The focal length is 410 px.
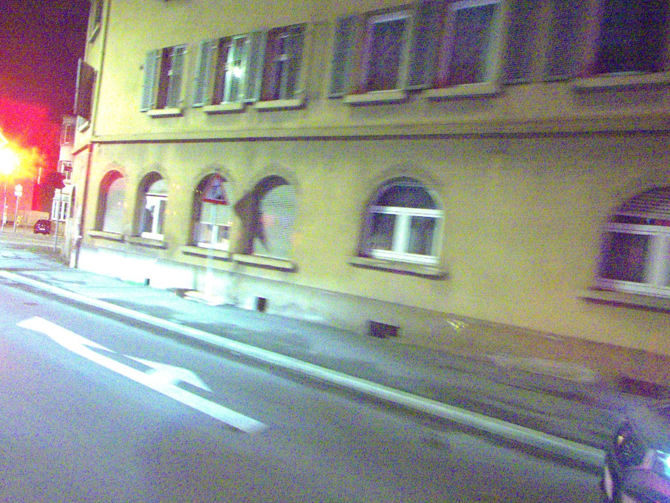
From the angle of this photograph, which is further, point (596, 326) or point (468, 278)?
point (468, 278)

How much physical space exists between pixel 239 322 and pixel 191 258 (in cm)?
343

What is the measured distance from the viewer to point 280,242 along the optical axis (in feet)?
30.8

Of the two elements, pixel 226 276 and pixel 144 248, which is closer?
pixel 226 276

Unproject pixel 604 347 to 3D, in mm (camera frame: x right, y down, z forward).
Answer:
(3996, 1365, 6176)

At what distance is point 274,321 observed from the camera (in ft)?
27.4

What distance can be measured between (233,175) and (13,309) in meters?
5.03

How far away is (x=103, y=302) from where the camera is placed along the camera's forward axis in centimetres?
806

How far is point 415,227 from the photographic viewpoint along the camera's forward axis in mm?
8291

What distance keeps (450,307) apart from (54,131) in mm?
40815

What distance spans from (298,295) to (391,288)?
6.76ft

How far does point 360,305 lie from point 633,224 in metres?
4.66

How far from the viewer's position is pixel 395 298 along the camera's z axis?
25.6ft

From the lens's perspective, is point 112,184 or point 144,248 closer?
point 144,248

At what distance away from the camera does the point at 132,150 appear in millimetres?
11752

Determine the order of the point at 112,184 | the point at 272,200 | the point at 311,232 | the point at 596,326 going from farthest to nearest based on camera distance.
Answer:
the point at 112,184, the point at 272,200, the point at 311,232, the point at 596,326

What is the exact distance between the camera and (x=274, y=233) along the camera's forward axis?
9472mm

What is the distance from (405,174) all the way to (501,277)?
2.50 m

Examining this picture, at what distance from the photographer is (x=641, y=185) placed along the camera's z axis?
617 centimetres

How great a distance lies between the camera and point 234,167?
983 centimetres

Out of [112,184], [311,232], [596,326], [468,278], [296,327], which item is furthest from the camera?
[112,184]

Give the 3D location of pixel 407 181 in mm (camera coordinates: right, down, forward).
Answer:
(1402, -1304, 8097)

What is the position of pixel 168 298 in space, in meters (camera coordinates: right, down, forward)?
(-3.90, 1.06, 9.56)
